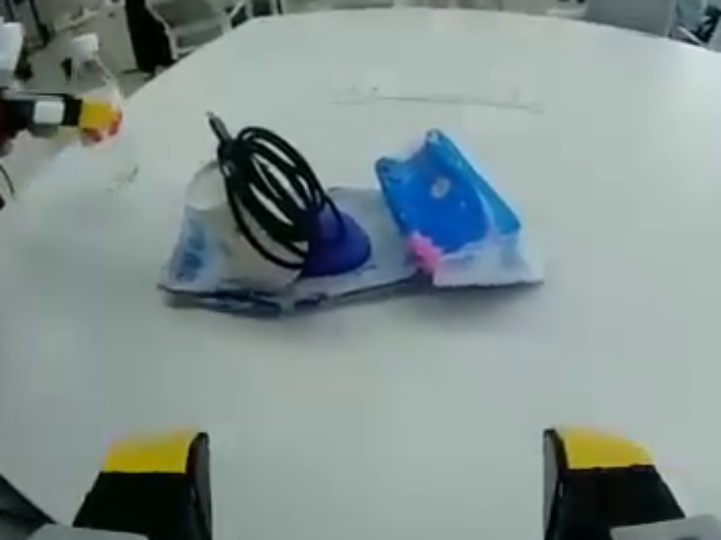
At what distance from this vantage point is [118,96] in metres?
0.36

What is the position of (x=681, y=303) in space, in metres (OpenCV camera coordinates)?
(0.242, 0.028, 0.258)

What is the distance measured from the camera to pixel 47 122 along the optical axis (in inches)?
11.54

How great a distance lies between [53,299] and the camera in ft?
1.09

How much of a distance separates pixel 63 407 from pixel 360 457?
8.76 inches

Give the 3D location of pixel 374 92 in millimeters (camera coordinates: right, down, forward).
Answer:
(19, -243, 553)

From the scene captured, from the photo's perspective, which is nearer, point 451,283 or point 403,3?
point 451,283

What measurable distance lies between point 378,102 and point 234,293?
1.129 ft

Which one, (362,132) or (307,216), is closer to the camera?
(307,216)

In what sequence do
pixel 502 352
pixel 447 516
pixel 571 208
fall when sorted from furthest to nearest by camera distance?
1. pixel 571 208
2. pixel 502 352
3. pixel 447 516

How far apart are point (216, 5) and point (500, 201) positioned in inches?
113.71

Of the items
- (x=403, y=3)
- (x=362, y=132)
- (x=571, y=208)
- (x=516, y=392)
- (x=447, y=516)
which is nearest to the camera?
(x=447, y=516)

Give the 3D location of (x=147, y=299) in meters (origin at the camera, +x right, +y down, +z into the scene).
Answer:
(-0.175, 0.025, 0.322)

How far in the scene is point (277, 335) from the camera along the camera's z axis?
0.937 ft

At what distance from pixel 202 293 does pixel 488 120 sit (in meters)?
0.37

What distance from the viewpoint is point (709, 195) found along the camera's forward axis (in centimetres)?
34.0

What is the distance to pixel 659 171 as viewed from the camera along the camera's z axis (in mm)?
376

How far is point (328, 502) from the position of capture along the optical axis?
0.666 feet

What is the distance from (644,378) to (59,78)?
5709 millimetres

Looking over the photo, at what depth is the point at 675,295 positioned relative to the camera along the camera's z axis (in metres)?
0.27

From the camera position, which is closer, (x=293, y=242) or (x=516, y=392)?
(x=516, y=392)

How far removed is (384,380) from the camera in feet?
0.83

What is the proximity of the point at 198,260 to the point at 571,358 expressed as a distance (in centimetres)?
28.3
